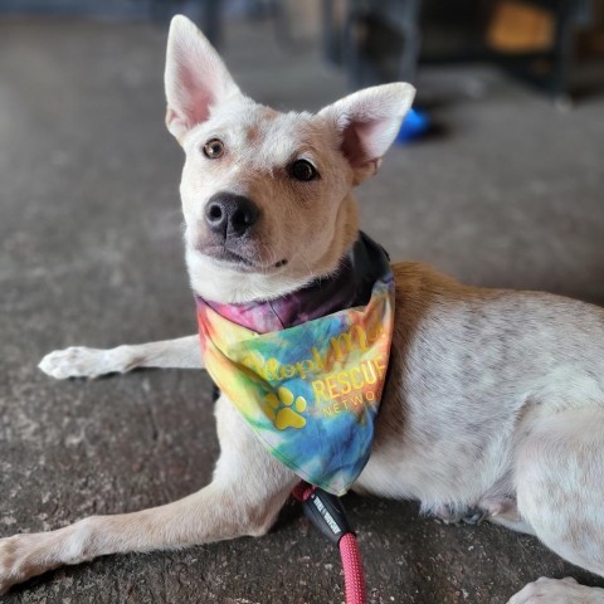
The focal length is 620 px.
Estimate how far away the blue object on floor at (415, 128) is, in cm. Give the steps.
Endpoints: (414, 108), (399, 143)
Physical span ≈ 6.9 cm
Span in the image = sqrt((414 - 399)^2 + (143 - 108)^2) = 38 px
Depth = focal length * physical span / span in the image = 620 * 6.9 / 38 = 112.6 cm
